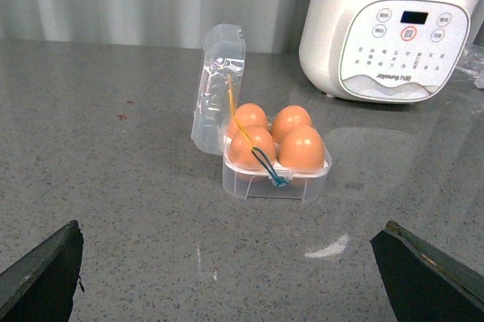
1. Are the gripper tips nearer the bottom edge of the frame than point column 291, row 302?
no
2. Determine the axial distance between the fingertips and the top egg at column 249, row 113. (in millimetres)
248
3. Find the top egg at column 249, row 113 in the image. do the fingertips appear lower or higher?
lower
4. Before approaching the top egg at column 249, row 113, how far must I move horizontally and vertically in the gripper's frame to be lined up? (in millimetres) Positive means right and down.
43, 68
